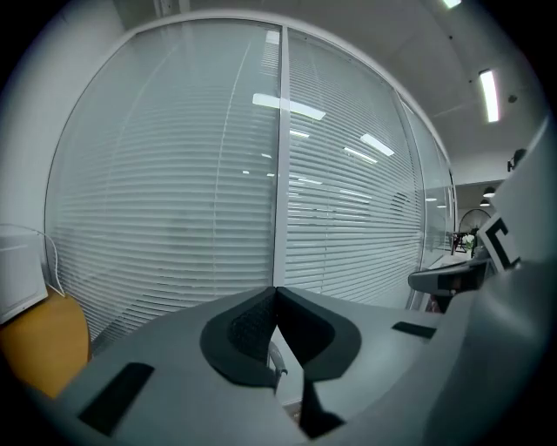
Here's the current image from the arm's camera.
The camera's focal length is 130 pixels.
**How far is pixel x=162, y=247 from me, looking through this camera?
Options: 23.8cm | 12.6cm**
23.8cm

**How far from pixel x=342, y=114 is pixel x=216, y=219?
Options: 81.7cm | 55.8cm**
55.8cm

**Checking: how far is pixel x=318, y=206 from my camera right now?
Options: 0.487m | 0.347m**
0.347m

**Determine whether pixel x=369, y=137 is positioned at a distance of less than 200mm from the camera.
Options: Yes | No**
No

